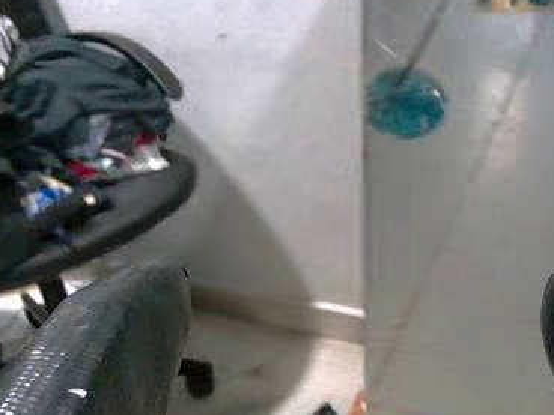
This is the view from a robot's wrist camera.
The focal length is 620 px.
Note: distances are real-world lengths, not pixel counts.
The segment joining the spot at pixel (133,339) and the spot at pixel (9,212) has a length of 91.2 centimetres.
The depth of the spot at pixel (133,339) is 7.5 centimetres.
Between the spot at pixel (88,155) and the spot at pixel (9,212), the one closer to the camera is the spot at pixel (9,212).
In camera coordinates, the spot at pixel (414,12) has a depth of 52.7 centimetres.
Along the optical axis, the spot at pixel (447,206) is offset behind the spot at pixel (0,400) by 52.2 centimetres.
As far as I can tell, the spot at pixel (462,68) is 52.8 centimetres from the camera.
